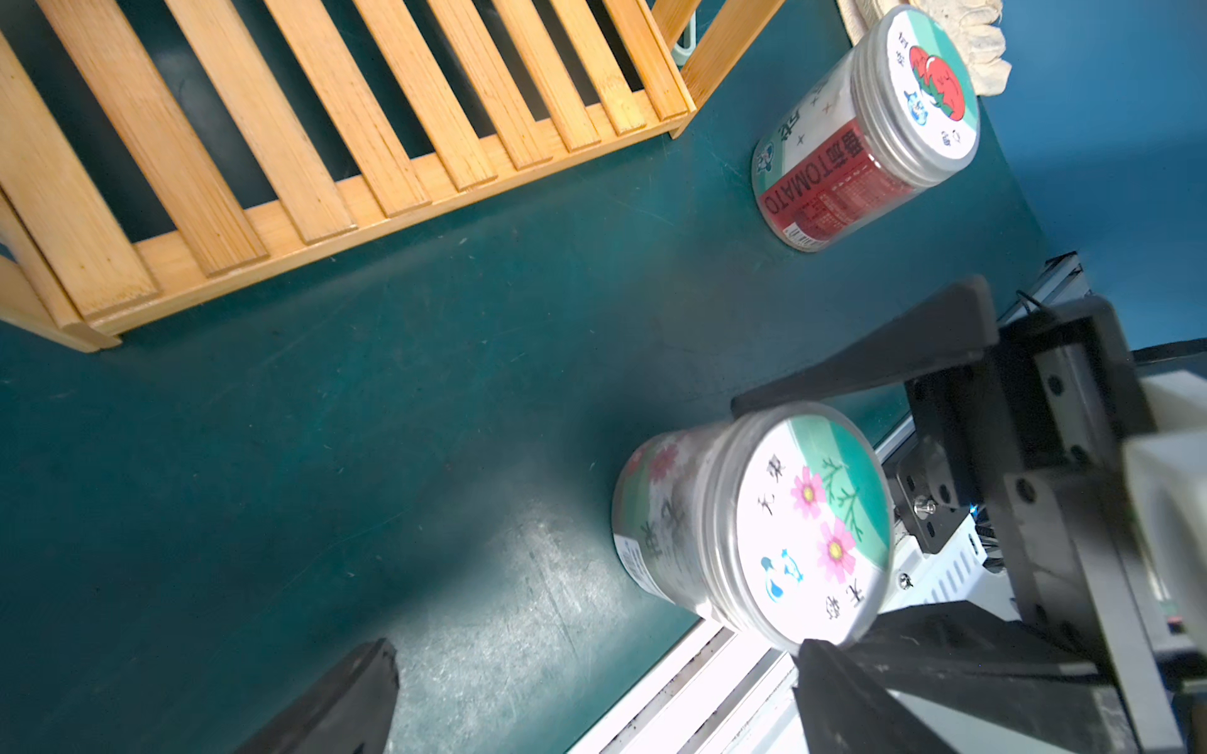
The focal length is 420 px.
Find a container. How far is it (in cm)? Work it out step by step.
Position in the image: (882, 132)
Opposite edges: (814, 86), (920, 192)
Size in the image = √((920 - 814)² + (192 - 86)²) = 150 px
Actual size ≈ 7.8 cm
Distance = focal length · actual size / size in the image = 420 · 7.8 / 150 = 21.8 cm
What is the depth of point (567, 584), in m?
0.197
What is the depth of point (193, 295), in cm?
14.1
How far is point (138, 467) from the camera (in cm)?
14.3
